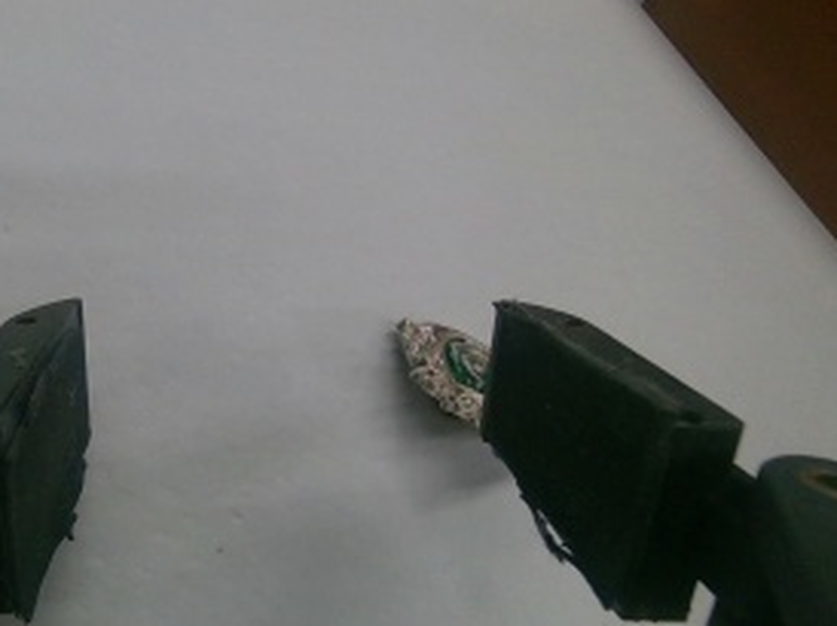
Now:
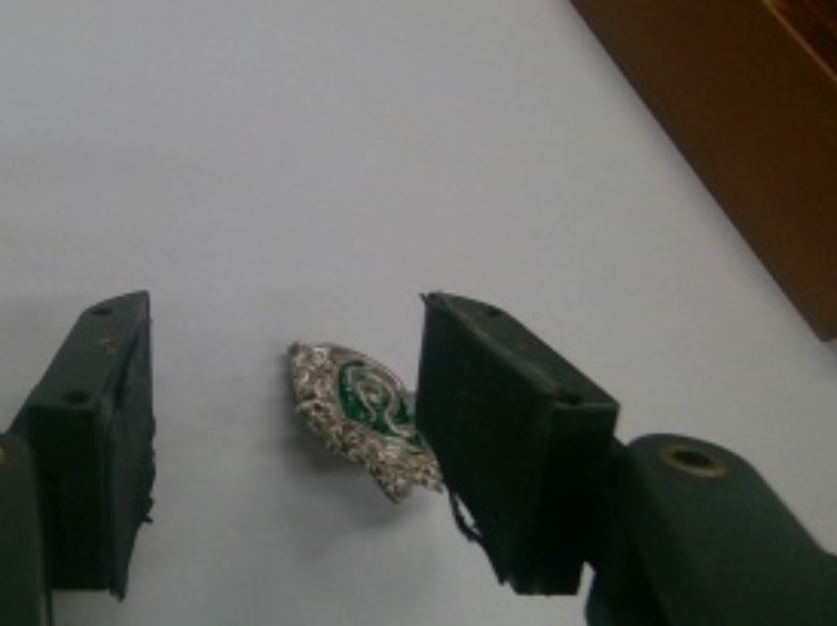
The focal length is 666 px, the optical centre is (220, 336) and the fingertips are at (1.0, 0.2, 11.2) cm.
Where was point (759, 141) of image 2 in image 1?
out of view
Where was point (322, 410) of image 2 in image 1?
[434, 375]
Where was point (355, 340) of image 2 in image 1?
[454, 322]
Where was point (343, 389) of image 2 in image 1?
[451, 359]
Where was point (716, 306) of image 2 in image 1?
[807, 303]
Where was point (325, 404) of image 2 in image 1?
[436, 370]
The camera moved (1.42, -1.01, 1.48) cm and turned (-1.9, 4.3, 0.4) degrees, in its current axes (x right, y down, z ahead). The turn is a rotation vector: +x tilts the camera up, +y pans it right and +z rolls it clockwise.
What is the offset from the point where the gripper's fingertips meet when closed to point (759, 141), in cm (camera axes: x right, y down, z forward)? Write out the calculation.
In image 1: out of view, so can't triangulate
Estimated depth ≈ 26.0 cm
Right of the camera ≈ 21.3 cm
Down from the camera ≈ -7.7 cm
From the fingertips = (right, down, depth) − fingertips = (21.3, -7.7, 26.0) − (1.0, 0.2, 11.2) = (20.3, -7.9, 14.8) cm
Between the fingers? no
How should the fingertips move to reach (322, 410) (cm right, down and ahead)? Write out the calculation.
In image 1: (434, 375)
Lens distortion: small
Without the rotation = (434, 375) rotated by (1.9, -4.3, -0.4) degrees = (380, 351)
Disparity in y = 351 − 410 = -59 px
Pixels from centre = 351 − 336 = 15 px
Depth = (focal length × move down − pixels from centre × move ahead) / disparity = (666 × (-1.01) − 15 × 1.48) / (-59) = (-672.66 − 22.2) / (-59) = -694.86 / (-59) = 11.8 cm
Right of the camera = (x − centre x) × depth / focal length = (322 − 220) × 11.8 / 666 = 1.8 cm
Down from the camera = (y − centre y) × depth / focal length = (410 − 336) × 11.8 / 666 = 1.3 cm
From the fingertips = (right, down, depth) − fingertips = (1.8, 1.3, 11.8) − (1.0, 0.2, 11.2) = (0.8, 1.1, 0.6) cm
Between the fingers? maybe
